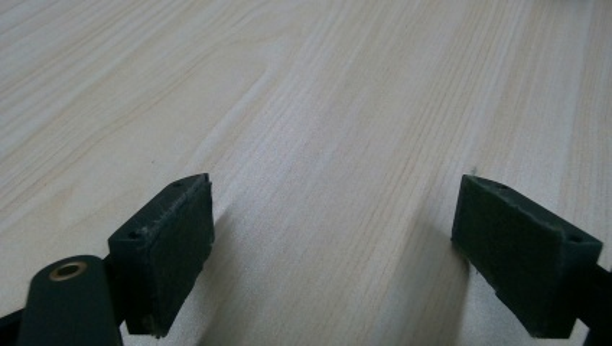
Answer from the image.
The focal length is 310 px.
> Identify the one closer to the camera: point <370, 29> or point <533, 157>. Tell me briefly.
Should be point <533, 157>.
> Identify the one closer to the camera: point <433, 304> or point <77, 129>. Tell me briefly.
Should be point <433, 304>.
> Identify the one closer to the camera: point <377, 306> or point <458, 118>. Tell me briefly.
Should be point <377, 306>.
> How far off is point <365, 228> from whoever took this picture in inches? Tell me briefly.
Its depth is about 4.1 inches.
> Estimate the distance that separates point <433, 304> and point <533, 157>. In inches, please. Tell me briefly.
2.8 inches or so.
